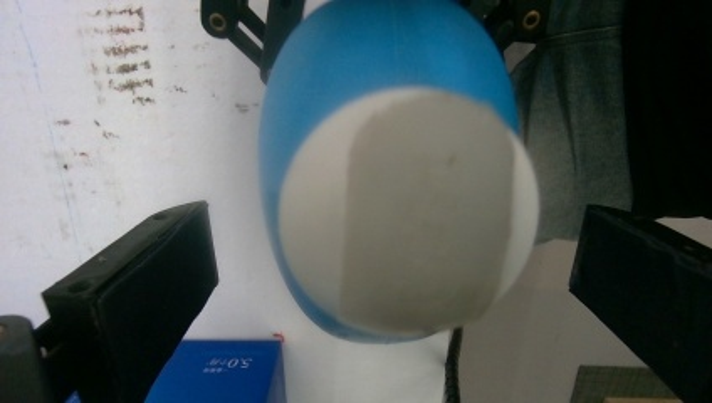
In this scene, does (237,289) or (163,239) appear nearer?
(163,239)

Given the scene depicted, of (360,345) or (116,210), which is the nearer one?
(116,210)

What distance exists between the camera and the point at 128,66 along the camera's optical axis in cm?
24.4

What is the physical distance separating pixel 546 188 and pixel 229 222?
32.3cm

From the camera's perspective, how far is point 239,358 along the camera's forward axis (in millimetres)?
283

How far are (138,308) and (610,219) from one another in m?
0.117

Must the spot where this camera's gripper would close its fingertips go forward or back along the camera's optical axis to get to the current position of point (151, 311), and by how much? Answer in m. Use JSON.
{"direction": "back", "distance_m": 0.033}

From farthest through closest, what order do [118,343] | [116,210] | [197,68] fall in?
1. [116,210]
2. [197,68]
3. [118,343]

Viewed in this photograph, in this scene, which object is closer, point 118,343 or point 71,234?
point 118,343

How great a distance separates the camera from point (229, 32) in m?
0.095

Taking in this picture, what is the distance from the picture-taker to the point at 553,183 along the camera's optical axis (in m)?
0.389

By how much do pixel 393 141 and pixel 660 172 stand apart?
1.437 ft

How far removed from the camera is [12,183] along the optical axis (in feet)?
0.865

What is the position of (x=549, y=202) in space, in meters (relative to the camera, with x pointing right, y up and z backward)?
(0.211, -0.001, -0.397)

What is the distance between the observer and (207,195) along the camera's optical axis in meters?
0.271

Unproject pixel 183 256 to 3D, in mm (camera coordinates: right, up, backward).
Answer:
(-45, -14, -94)

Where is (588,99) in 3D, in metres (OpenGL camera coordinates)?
(0.235, 0.103, -0.366)

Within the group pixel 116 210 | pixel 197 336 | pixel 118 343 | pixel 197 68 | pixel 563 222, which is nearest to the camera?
pixel 118 343

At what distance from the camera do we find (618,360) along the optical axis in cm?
109.3

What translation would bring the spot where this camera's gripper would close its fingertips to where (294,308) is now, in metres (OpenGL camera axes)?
(-0.060, -0.080, -0.186)

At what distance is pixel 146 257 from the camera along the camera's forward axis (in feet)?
0.259

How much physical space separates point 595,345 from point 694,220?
0.436 m

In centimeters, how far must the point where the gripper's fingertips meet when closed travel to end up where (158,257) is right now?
6.3

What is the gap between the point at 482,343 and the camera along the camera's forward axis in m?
1.057

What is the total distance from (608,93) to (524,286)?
0.769 m

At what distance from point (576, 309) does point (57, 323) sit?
1.229 metres

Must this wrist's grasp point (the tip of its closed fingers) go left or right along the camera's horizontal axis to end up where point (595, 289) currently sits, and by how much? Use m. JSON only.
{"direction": "right", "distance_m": 0.058}
